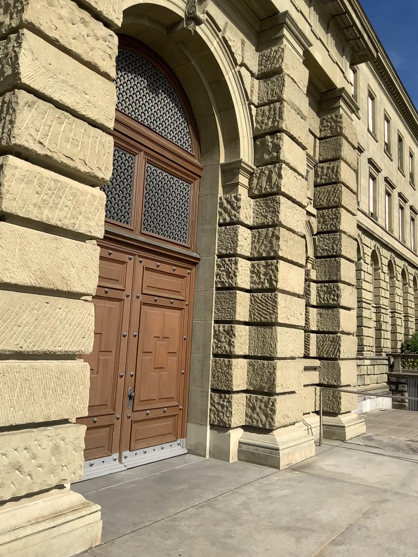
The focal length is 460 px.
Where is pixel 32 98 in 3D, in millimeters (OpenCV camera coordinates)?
(-1351, -1345, 3572)

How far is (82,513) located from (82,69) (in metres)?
3.67

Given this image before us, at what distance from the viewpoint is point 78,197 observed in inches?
154

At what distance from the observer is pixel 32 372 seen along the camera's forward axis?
351 cm

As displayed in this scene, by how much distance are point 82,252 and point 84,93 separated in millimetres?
1364

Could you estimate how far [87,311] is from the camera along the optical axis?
397 centimetres

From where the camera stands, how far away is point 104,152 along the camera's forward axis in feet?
13.3

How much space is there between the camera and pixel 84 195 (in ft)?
12.9

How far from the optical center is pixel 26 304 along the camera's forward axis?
3.50 metres

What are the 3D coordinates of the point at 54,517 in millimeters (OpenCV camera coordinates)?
(-1164, 1859, 3512)

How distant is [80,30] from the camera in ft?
13.3

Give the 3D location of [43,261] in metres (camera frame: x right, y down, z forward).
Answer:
(-1.29, -0.09, 3.62)

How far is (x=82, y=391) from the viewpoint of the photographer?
153 inches

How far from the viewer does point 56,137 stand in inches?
147
